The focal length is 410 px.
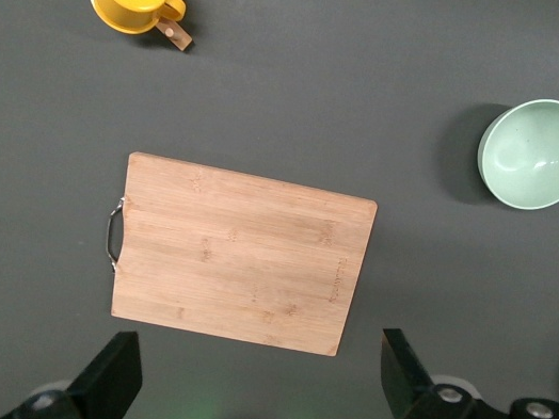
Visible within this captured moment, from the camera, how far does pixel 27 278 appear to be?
1.939 ft

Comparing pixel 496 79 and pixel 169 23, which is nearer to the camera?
pixel 169 23

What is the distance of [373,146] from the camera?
1.776 feet

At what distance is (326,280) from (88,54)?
0.43 m

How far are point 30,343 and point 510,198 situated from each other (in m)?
0.70

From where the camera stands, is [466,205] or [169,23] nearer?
[169,23]

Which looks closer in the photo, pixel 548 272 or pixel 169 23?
pixel 169 23

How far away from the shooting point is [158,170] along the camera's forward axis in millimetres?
545

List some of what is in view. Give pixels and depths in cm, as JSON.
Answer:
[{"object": "cutting board", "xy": [243, 252], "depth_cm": 57.0}]

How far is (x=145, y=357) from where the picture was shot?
0.62 metres

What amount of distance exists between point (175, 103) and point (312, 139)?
0.18m

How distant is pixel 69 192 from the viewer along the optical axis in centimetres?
55.9

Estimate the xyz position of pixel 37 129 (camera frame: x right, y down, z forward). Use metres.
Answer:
(-0.314, -0.104, 0.538)

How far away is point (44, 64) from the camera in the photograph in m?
0.52

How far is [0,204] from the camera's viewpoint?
563 millimetres

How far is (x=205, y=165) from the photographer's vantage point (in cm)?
54.9

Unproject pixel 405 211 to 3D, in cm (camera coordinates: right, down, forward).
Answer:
(17.3, 0.3, 56.3)

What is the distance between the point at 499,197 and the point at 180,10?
436 mm
